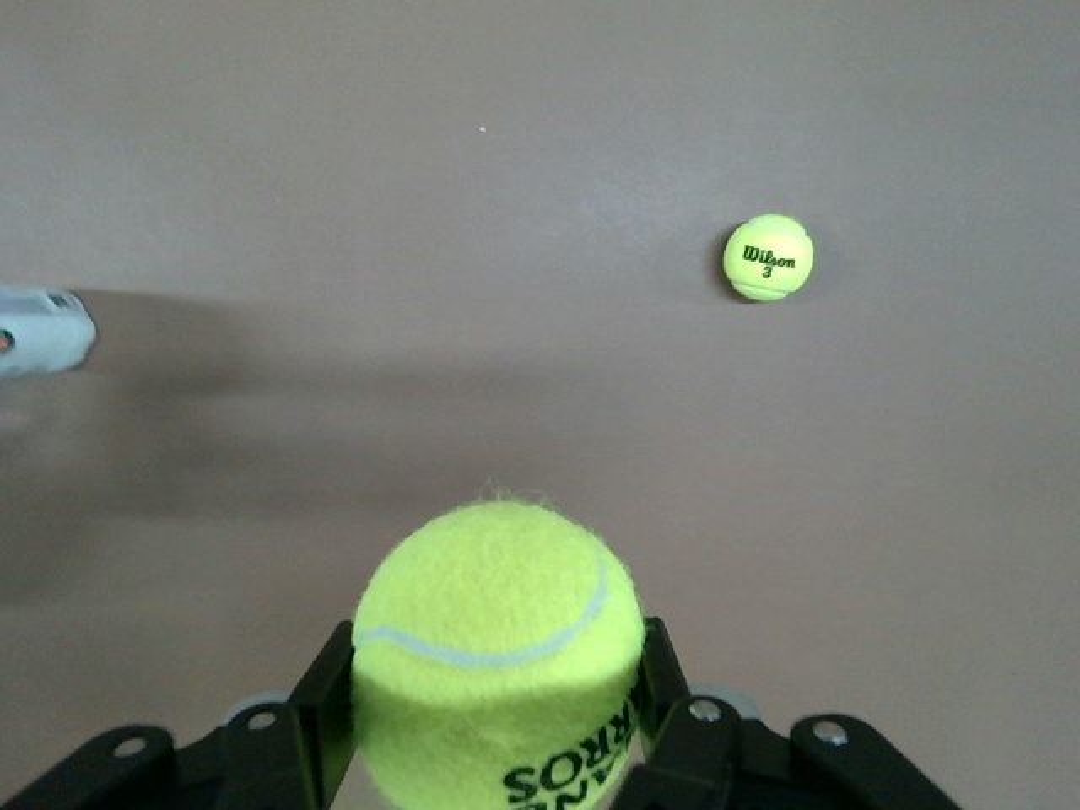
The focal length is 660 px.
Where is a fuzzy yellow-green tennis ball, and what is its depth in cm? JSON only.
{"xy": [500, 625], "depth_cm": 12.0}
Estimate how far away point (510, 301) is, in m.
0.570
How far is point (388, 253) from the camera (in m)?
0.563
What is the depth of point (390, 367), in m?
0.582
